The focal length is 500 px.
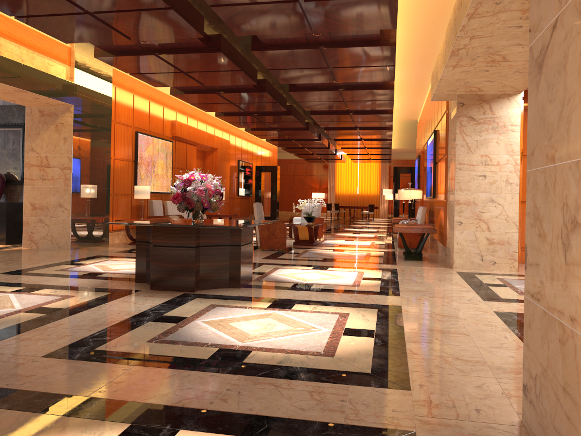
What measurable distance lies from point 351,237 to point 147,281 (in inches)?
352

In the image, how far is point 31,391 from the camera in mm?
2639

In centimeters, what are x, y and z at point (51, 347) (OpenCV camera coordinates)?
(-161, 101, 340)

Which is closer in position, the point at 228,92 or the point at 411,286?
the point at 411,286

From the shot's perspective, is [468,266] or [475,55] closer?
[475,55]

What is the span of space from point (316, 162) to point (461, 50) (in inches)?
942

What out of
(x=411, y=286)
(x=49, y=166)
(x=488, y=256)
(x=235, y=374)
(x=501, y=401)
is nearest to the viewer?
(x=501, y=401)

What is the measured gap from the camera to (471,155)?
7827mm

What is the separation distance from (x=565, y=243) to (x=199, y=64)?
7.48 m

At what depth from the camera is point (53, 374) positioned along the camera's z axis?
2.89 m

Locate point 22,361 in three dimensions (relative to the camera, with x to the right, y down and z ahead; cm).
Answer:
(-166, 101, 311)

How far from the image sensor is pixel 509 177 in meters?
7.72

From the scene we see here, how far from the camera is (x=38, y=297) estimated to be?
507cm

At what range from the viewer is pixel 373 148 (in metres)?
21.6

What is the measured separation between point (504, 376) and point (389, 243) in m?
9.60

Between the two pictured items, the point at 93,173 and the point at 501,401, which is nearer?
the point at 501,401

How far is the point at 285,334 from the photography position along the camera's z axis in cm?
385

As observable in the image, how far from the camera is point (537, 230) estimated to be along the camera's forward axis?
2228mm

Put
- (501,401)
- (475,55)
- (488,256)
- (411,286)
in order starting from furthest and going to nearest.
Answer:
(488,256) > (411,286) > (475,55) > (501,401)

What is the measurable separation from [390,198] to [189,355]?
94.0 feet

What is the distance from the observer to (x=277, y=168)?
71.7 feet

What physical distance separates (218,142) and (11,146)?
7287 mm

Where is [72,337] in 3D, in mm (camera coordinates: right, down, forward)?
(-1582, 1014, 3654)
